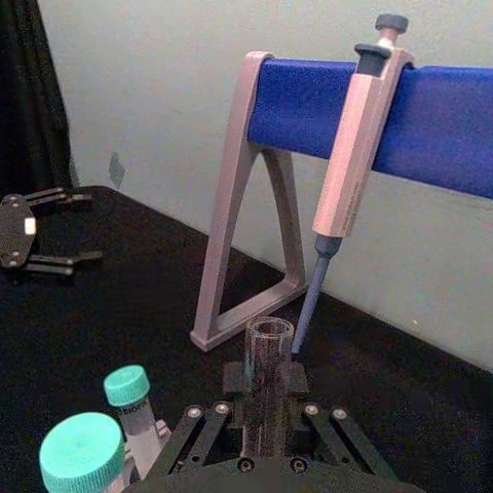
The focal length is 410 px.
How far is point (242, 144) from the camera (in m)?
0.345
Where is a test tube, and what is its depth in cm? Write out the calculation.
Pixel: (81, 451)
Endpoints: (39, 452), (123, 452)
Size in pixels = 123 - 39 = 84 px
Real size ~ 3.4 cm
Depth = focal length * real size / size in pixels = 410 * 3.4 / 84 = 16.6 cm
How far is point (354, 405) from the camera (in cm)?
34.7
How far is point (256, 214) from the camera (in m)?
0.556
